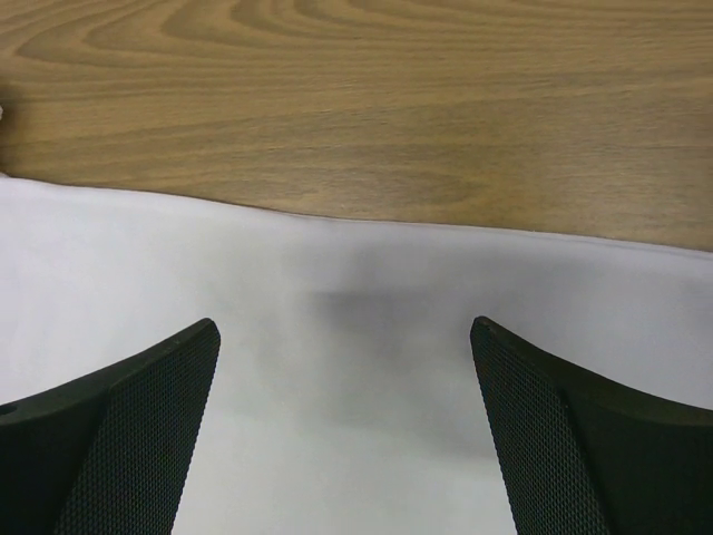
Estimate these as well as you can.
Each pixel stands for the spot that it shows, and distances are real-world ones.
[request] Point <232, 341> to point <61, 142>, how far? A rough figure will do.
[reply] 135 millimeters
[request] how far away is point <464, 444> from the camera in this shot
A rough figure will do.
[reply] 178 millimeters
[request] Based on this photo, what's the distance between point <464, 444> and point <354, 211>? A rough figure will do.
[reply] 105 millimeters
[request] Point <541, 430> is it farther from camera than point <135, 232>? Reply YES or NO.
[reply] NO
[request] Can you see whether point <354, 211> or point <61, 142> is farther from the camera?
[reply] point <61, 142>
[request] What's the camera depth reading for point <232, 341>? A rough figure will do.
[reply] 204 millimeters
